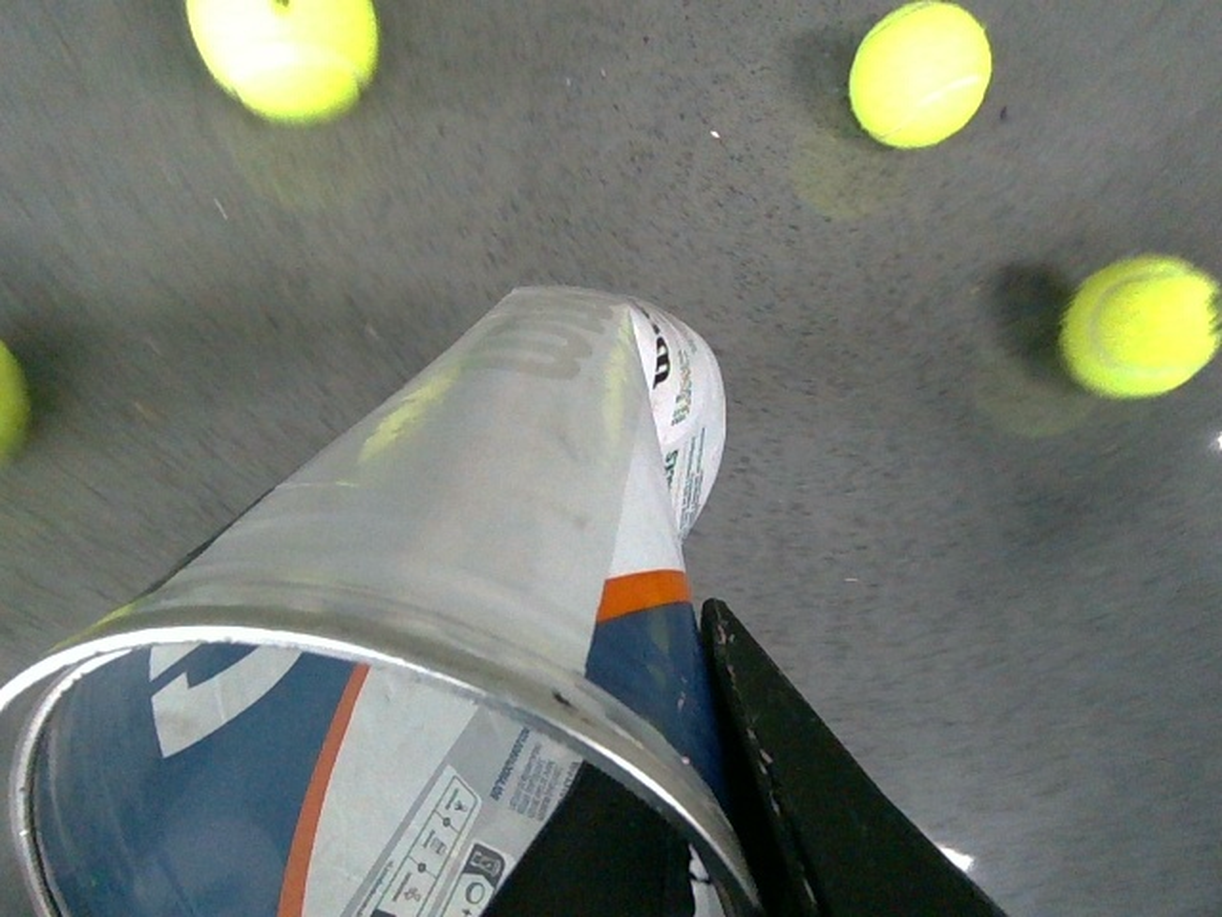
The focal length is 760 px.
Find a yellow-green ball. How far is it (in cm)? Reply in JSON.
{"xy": [923, 65], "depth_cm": 36.0}
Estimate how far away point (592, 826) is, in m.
0.062
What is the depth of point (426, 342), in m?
0.322
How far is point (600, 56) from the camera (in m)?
0.386
